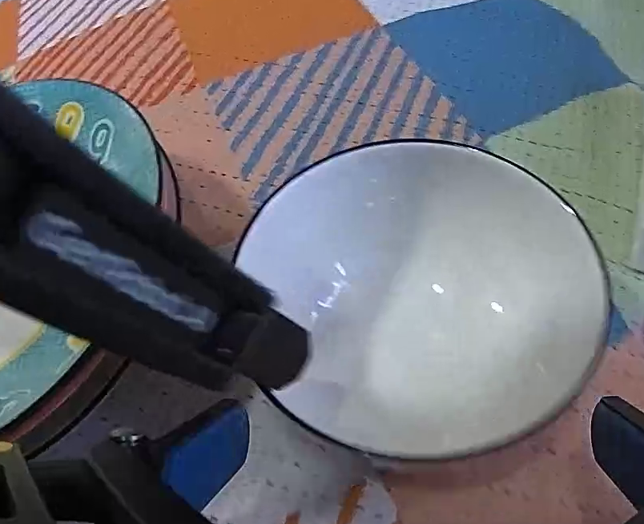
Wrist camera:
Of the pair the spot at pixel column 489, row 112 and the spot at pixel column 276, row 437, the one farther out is the spot at pixel column 489, row 112.
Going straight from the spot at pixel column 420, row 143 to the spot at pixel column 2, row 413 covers 7 inches.
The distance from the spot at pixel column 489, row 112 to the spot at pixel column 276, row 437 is 8 inches.
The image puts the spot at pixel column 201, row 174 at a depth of 12 inches.
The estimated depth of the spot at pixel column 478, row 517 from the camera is 7 inches.
